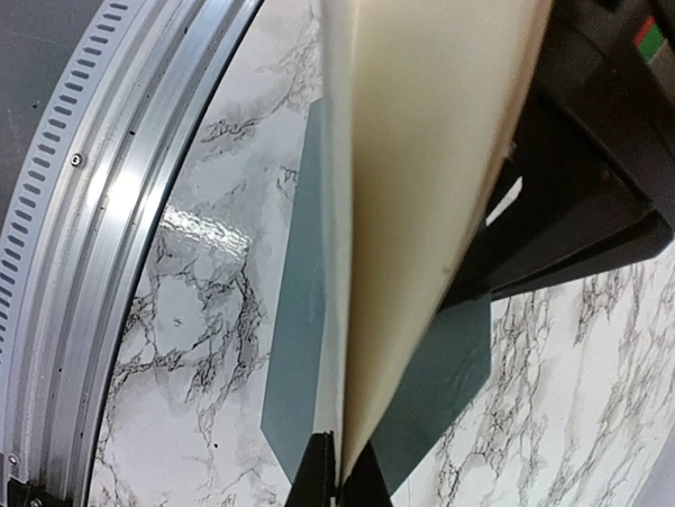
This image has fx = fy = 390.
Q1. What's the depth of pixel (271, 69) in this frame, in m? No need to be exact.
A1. ~0.26m

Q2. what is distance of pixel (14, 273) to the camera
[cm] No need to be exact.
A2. ~23cm

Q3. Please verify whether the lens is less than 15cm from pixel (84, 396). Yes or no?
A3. No

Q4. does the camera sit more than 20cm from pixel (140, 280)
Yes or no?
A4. Yes

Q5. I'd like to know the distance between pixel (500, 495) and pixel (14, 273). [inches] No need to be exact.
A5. ~19in

